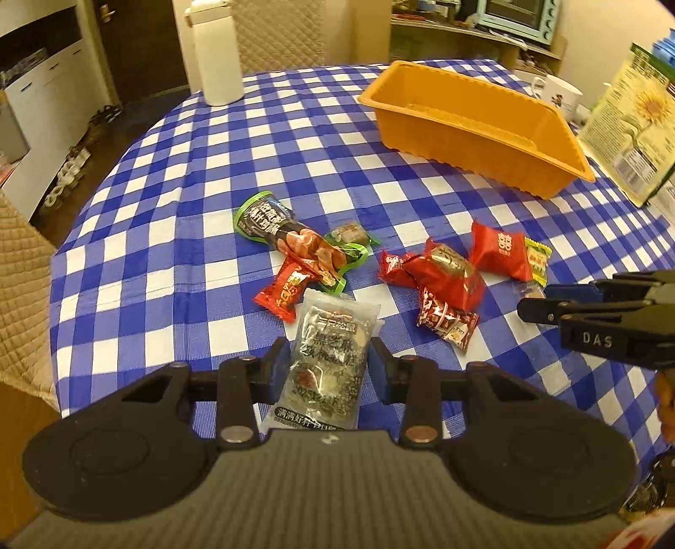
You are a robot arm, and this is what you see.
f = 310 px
The spot at pixel (560, 123) appears at a camera distance of 32.0 centimeters.
From the viewpoint of this photo, the spot at pixel (323, 478) is 4.8 centimeters away.
The photo places the spot at pixel (556, 218) at a depth of 29.1 centimeters.
The spot at pixel (544, 176) and the spot at pixel (283, 509) differ in depth, and the closer of them is the spot at pixel (283, 509).
From where the picture was taken, the spot at pixel (143, 345) is about 20.5 centimeters away.
